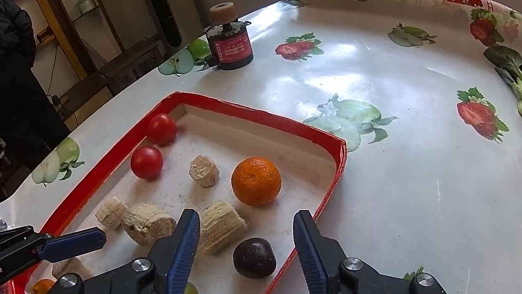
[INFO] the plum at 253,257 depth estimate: 150 mm.
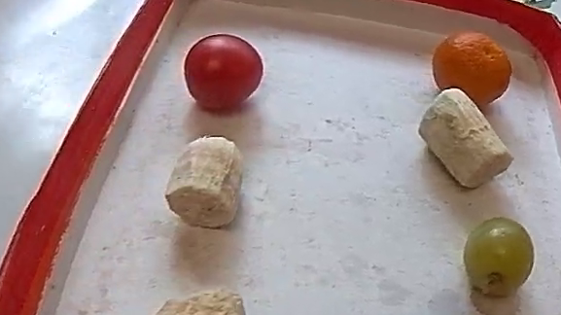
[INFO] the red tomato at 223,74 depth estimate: 230 mm.
